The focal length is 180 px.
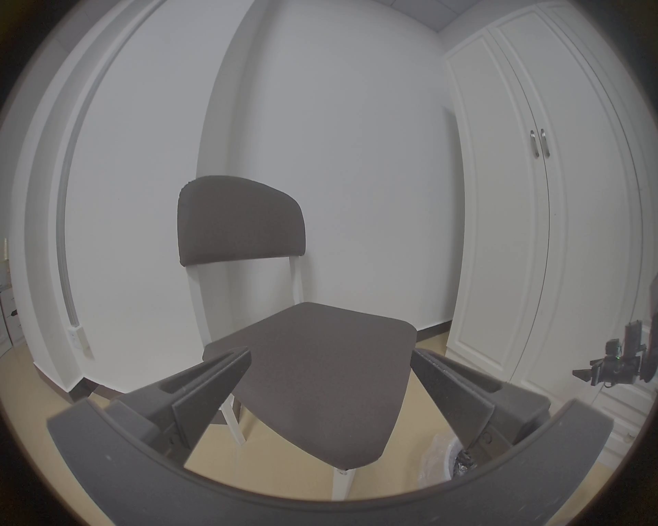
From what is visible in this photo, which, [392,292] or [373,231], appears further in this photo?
[392,292]

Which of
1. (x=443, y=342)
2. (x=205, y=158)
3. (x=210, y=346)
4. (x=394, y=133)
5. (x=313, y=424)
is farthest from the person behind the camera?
(x=443, y=342)

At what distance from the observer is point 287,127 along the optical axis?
2.055 feet

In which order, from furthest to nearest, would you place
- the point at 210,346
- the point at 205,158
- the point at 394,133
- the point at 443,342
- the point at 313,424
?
the point at 443,342, the point at 394,133, the point at 205,158, the point at 210,346, the point at 313,424

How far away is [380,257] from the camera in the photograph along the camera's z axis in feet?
2.76

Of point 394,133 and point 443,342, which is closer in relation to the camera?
point 394,133

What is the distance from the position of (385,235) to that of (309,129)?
600 mm

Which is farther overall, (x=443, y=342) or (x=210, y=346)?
(x=443, y=342)

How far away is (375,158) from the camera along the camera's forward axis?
755 millimetres

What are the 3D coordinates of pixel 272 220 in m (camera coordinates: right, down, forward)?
(-0.155, -0.121, 0.471)

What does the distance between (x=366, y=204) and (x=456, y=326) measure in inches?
30.74

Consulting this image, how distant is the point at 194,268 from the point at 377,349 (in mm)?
405

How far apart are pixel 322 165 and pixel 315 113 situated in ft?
0.85

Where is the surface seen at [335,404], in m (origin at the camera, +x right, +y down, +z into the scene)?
(0.009, 0.190, 0.201)

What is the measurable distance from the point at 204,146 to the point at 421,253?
3.431 feet

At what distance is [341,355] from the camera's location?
0.31 m

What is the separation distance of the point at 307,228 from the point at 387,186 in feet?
1.45

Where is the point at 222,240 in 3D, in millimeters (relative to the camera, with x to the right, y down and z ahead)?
(-228, -51, 343)

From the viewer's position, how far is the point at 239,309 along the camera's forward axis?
26.91 inches

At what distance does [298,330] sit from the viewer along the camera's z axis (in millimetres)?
399

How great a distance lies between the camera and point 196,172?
34.3 centimetres

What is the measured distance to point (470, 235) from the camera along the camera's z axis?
694mm

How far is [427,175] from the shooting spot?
2.787ft
